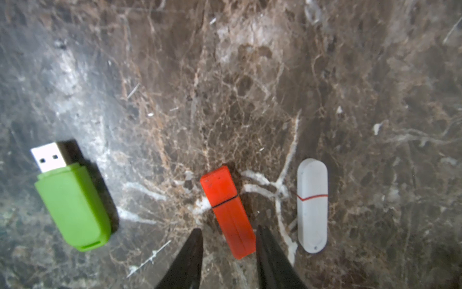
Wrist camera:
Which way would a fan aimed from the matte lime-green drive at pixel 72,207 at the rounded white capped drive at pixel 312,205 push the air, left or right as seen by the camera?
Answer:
right
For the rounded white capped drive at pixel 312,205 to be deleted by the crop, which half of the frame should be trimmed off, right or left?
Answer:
right
